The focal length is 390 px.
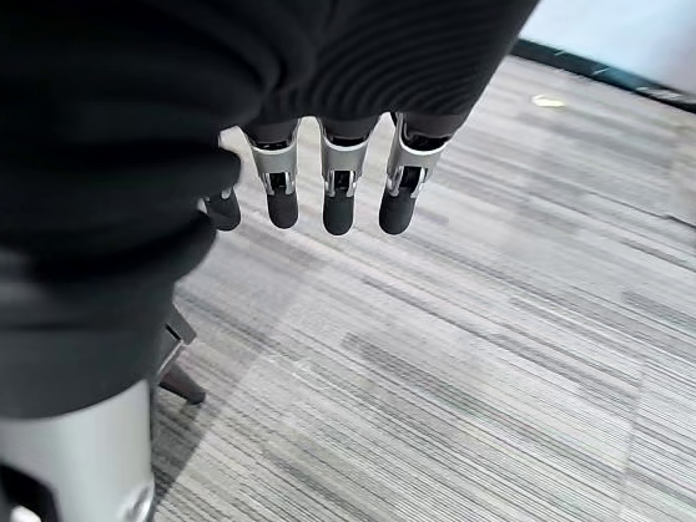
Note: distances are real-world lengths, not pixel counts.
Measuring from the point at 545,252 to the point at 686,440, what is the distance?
0.336 metres

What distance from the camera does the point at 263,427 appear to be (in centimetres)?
55.9

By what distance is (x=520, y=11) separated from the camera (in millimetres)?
69

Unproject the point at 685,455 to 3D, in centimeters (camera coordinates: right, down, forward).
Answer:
(46.8, 27.2, 57.8)

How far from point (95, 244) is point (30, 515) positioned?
0.180 ft

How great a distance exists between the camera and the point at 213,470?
52.6 centimetres

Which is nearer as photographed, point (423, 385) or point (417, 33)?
point (417, 33)

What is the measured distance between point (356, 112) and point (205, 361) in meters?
0.597

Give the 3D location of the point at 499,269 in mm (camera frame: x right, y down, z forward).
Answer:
(263, 17, 720)

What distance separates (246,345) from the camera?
0.621m

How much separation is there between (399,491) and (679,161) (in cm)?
85.6

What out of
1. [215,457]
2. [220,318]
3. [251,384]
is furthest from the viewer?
[220,318]

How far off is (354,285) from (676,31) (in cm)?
86.5

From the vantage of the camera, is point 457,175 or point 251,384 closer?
point 251,384

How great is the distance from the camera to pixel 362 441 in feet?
1.833

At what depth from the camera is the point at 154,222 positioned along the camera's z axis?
5.5cm

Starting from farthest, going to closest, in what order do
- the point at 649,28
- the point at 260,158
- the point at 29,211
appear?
the point at 649,28 → the point at 260,158 → the point at 29,211

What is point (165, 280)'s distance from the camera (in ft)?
0.199

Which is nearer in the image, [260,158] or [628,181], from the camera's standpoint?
[260,158]

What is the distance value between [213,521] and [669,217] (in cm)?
93.1

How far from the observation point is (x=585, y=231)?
771mm

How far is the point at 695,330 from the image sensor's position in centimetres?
67.8

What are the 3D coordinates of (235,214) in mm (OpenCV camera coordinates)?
(-48, -20, 165)
